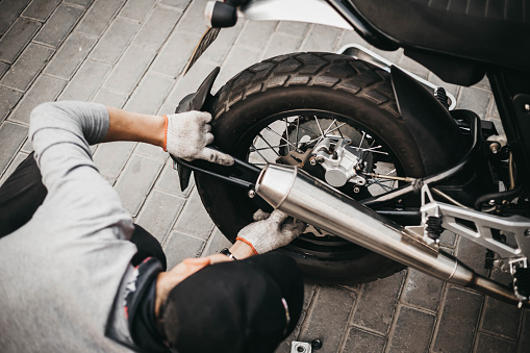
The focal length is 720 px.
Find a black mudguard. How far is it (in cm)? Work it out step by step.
Location: (195, 105)
Endpoints: (180, 188), (217, 67)
Apparent size = √((217 - 180)² + (188 - 67)²) = 127 px
Physical size ≈ 33.2 cm
Distance from the camera = focal length × physical size / apparent size = 720 × 33.2 / 127 = 188.2 cm
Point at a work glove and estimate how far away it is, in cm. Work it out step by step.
Location: (271, 231)
Endpoints: (236, 238), (304, 223)
Apparent size = √((304 - 236)² + (238 - 223)²) = 70 px
Physical size ≈ 18.8 cm
Distance from the camera = focal length × physical size / apparent size = 720 × 18.8 / 70 = 193.4 cm
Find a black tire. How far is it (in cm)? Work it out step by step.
Location: (320, 101)
Endpoints: (295, 53), (328, 280)
Apparent size = √((328 - 295)² + (280 - 53)²) = 229 px
Physical size ≈ 57.3 cm
Distance from the camera = focal length × physical size / apparent size = 720 × 57.3 / 229 = 180.2 cm
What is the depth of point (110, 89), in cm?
259.4
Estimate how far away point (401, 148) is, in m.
1.79
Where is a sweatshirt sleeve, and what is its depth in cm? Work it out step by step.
Location: (76, 166)
Endpoints: (53, 102), (98, 228)
Apparent size = √((98 - 53)² + (228 - 102)²) = 134 px
Physical size ≈ 28.9 cm
Distance from the camera = focal length × physical size / apparent size = 720 × 28.9 / 134 = 155.3 cm
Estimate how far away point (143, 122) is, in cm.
184.2
